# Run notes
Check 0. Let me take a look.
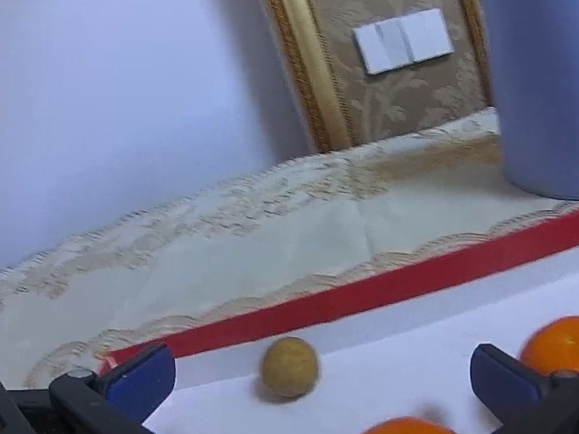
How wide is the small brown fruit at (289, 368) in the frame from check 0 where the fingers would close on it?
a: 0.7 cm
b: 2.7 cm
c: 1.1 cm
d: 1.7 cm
b
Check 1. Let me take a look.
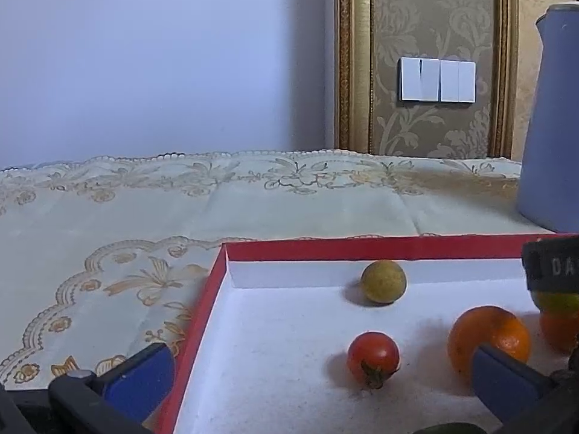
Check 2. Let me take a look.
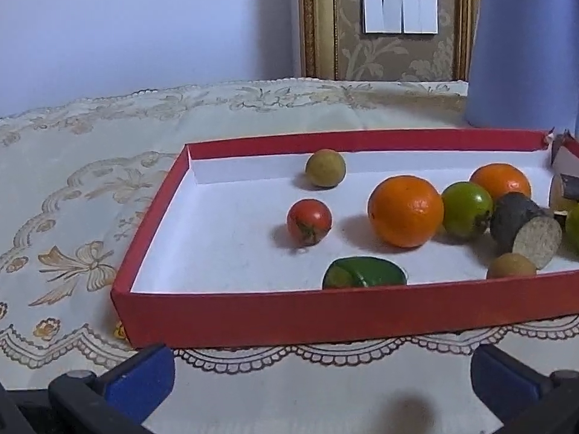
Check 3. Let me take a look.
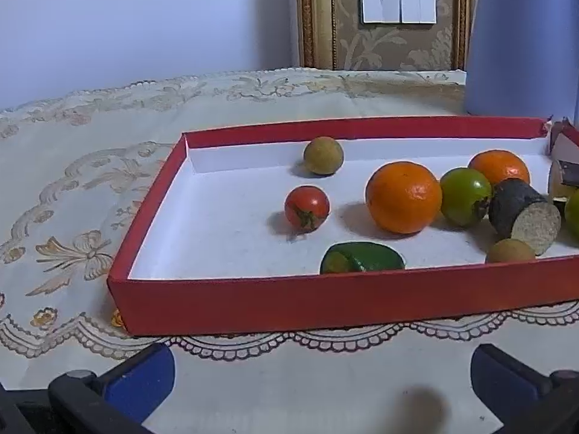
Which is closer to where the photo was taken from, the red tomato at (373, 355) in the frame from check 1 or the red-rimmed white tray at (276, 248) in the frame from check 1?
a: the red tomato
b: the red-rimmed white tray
a
